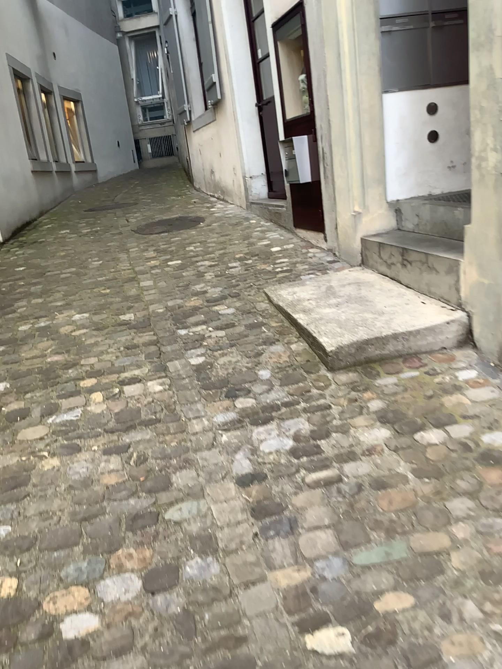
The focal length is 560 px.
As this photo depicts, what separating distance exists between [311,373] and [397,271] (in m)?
0.95

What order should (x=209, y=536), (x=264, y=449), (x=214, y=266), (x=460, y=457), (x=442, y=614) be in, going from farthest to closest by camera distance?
(x=214, y=266), (x=264, y=449), (x=460, y=457), (x=209, y=536), (x=442, y=614)

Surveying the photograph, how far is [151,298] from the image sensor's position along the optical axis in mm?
3504

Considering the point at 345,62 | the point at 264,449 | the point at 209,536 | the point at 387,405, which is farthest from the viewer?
the point at 345,62

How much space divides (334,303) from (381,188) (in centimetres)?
102

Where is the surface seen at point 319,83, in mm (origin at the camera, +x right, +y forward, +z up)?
(416, 3352, 1464)

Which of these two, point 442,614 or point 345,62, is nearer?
point 442,614

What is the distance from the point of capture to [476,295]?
2322 millimetres

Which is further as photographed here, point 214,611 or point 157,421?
point 157,421

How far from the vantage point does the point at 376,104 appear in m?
3.32

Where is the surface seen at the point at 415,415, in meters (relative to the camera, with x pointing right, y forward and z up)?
(0.61, 2.06, -0.33)

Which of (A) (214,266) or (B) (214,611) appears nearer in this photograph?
(B) (214,611)

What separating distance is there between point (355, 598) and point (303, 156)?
320 cm

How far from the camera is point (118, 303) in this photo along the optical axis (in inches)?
138

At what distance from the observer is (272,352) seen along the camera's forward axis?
2.59m

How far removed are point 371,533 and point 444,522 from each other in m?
0.21

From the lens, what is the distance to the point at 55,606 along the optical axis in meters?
1.44

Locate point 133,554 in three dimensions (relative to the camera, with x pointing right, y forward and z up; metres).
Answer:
(-0.33, 1.59, -0.65)

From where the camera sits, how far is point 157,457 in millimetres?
1980

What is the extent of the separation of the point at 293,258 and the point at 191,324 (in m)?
1.15

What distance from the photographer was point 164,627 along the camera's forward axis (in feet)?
4.49

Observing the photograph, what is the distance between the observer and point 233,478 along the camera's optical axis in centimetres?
185

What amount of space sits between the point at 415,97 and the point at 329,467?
8.11 feet
